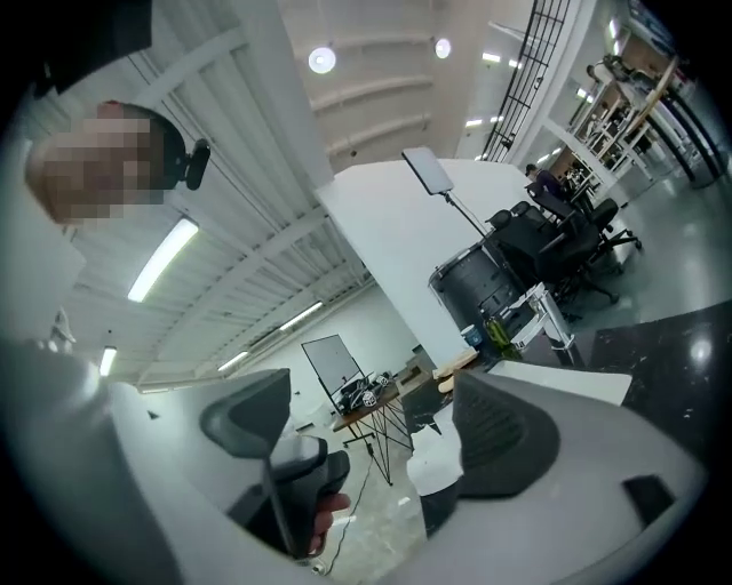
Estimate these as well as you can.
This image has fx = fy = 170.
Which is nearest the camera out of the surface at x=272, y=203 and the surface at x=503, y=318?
surface at x=503, y=318
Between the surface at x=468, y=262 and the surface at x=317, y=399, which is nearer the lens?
surface at x=468, y=262
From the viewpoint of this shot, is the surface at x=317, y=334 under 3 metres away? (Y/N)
N
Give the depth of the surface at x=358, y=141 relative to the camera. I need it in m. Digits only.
4.54
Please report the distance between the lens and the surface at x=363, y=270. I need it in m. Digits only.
4.37
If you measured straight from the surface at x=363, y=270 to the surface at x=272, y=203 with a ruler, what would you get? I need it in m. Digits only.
2.87
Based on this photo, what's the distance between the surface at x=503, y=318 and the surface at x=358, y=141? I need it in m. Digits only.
6.16
